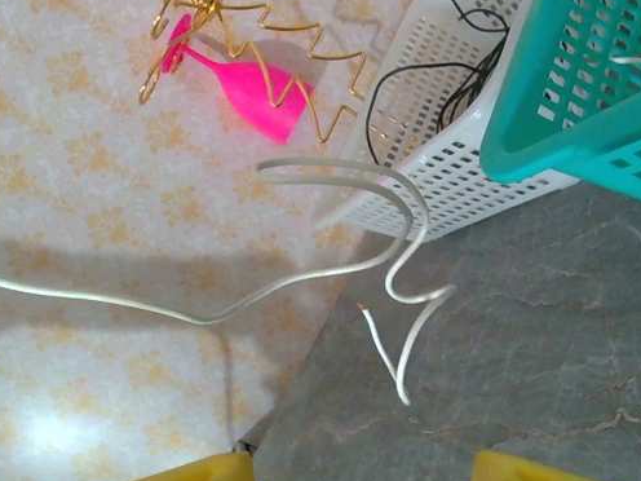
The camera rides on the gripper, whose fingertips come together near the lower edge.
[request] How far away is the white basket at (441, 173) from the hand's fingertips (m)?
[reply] Roughly 0.259 m
